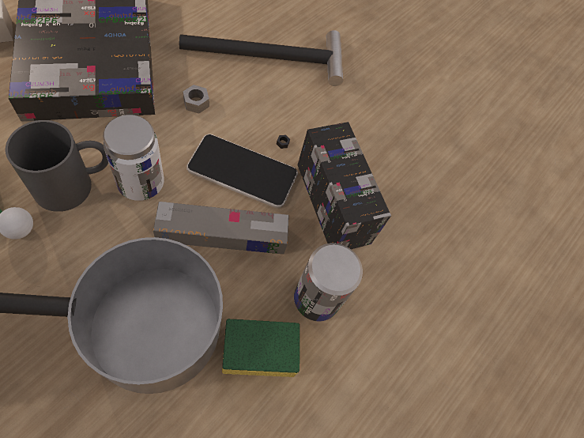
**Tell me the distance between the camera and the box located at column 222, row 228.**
about 66.7 centimetres

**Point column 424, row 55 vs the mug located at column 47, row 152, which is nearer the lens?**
the mug located at column 47, row 152

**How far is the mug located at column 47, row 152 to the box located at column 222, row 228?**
about 27.3 centimetres

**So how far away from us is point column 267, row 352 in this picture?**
about 60.2 centimetres

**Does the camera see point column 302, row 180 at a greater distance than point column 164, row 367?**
yep

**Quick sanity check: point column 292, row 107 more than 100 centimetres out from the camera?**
nope

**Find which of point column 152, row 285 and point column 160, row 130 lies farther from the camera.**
point column 160, row 130

